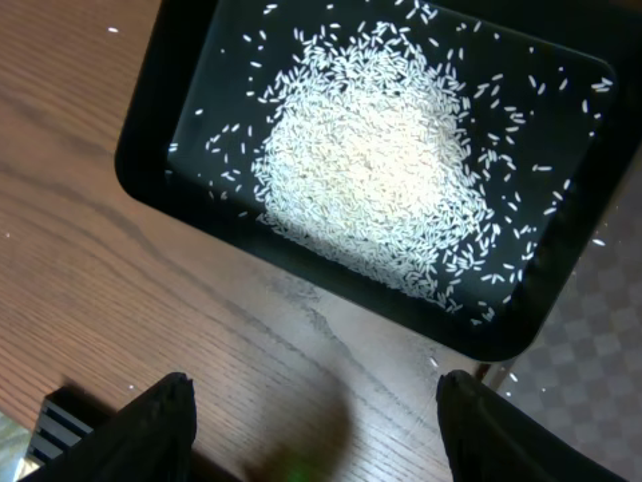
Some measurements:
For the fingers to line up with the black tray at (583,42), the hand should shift 5.8 in right.
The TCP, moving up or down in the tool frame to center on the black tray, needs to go 2.6 in up.
